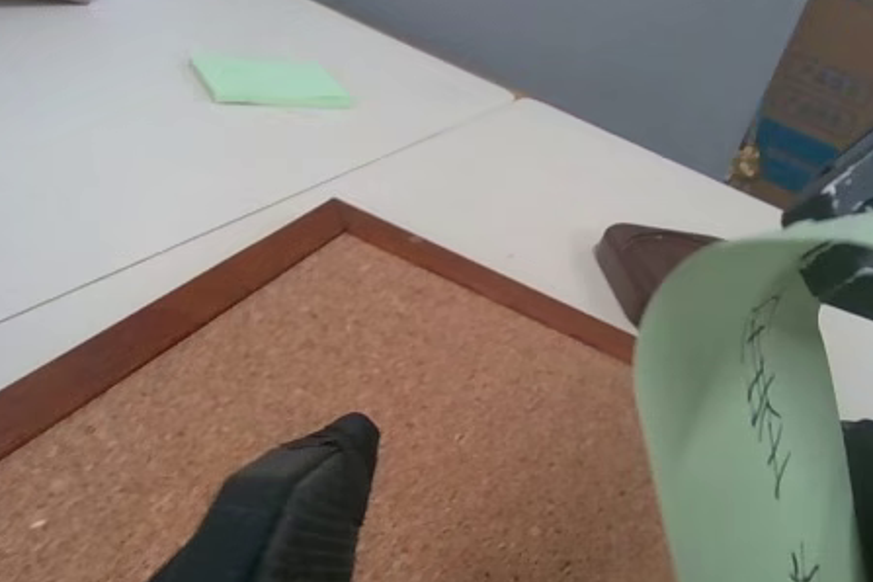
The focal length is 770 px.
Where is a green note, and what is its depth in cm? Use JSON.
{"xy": [260, 83], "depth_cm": 43.3}
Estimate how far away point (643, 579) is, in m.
0.216
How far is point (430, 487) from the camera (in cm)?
22.0
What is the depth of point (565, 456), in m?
0.247
